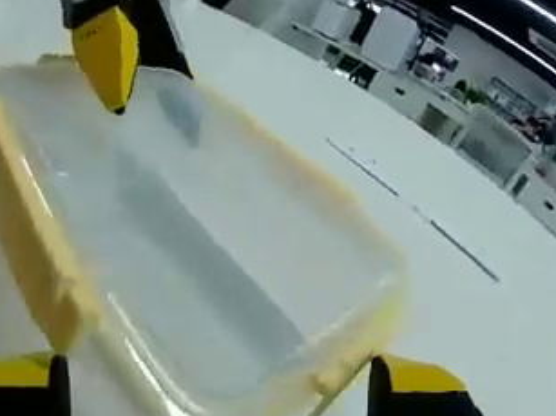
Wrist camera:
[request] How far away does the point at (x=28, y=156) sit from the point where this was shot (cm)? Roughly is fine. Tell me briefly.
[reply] The point at (x=28, y=156) appears at a camera distance of 11 cm.
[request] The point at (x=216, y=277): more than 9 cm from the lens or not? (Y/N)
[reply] Y
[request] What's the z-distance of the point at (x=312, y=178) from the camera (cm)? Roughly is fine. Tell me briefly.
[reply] Measured from the camera, the point at (x=312, y=178) is 20 cm away.
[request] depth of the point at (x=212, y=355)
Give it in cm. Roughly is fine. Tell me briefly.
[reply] The distance from the camera to the point at (x=212, y=355) is 18 cm.
